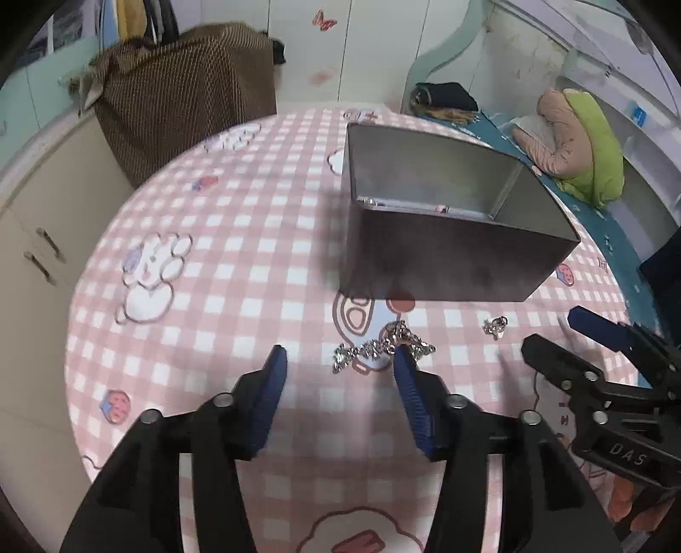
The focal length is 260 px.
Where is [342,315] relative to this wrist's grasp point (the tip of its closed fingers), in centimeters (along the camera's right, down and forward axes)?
(0.1, -1.7, 1.8)

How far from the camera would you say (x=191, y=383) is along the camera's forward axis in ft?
0.386

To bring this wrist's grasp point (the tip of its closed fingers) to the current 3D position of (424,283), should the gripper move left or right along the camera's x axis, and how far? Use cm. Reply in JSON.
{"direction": "right", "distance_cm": 4.7}

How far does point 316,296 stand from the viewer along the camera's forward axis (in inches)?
6.10

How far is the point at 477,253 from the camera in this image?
0.121m

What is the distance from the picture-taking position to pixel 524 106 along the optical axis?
1.178 metres

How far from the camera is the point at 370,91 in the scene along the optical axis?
1.199 metres

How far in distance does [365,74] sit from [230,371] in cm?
156.2

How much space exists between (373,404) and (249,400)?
0.068m

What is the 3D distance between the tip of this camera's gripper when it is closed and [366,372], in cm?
1.7

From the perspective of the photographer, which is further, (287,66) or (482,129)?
(482,129)

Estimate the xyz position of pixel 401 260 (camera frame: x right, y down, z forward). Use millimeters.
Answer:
(29, -12, 126)

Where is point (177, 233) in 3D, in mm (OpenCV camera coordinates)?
(-129, -41, 175)

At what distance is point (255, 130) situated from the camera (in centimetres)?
28.0

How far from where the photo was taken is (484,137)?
1.054 metres

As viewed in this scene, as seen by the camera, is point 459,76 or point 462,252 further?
point 459,76

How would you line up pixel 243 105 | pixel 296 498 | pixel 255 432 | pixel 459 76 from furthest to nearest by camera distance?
pixel 459 76 > pixel 243 105 > pixel 296 498 > pixel 255 432

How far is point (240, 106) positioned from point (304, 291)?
685 millimetres

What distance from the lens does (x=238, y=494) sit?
0.043m

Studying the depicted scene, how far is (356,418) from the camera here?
11.8 cm

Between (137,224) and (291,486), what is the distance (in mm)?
234

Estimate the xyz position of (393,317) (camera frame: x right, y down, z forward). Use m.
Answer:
(0.030, 0.019, 0.151)

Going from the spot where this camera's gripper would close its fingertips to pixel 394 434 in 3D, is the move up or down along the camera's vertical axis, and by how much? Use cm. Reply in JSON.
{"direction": "down", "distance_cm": 3.9}

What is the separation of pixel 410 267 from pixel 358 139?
9.7 centimetres

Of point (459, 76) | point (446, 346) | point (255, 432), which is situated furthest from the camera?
point (459, 76)

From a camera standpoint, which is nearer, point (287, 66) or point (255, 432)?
point (255, 432)

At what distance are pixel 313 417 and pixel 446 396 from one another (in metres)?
0.068
